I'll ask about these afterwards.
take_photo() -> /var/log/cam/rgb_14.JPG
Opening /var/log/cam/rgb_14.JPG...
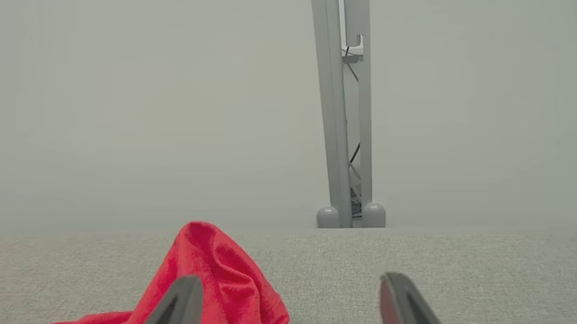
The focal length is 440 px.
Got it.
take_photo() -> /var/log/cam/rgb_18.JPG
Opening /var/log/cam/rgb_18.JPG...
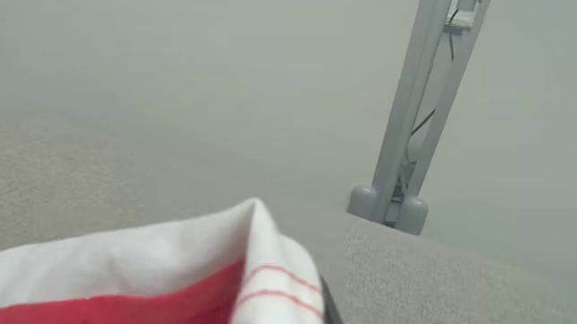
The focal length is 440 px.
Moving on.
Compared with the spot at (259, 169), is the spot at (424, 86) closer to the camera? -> Yes
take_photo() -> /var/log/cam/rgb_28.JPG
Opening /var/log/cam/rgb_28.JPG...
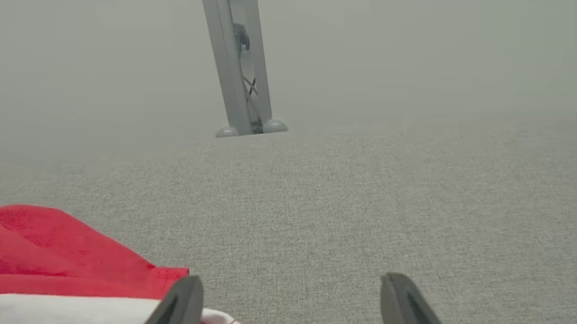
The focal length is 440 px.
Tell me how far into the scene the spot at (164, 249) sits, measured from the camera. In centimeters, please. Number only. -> 27.4
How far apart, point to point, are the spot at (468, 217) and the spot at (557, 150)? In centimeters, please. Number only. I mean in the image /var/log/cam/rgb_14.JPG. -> 15.9
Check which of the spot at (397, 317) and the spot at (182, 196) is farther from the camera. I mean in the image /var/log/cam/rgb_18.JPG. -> spot at (182, 196)
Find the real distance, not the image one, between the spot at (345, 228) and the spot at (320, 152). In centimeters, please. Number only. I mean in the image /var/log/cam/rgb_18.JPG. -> 31.4
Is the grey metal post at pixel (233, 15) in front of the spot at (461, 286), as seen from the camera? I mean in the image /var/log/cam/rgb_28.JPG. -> No
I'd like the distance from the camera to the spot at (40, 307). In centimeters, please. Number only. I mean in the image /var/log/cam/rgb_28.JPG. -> 16.2
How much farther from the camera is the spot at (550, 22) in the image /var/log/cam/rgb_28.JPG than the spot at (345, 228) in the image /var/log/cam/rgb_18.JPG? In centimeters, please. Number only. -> 29.6
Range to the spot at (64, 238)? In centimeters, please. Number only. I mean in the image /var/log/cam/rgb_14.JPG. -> 51.7
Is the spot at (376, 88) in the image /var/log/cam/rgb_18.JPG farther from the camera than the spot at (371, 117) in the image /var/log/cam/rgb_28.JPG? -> No
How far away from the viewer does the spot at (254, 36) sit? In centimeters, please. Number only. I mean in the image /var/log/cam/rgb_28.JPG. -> 67.4
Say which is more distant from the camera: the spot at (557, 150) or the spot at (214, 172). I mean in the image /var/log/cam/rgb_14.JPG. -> spot at (214, 172)
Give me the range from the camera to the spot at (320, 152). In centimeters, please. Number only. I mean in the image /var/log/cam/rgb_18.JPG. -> 67.2
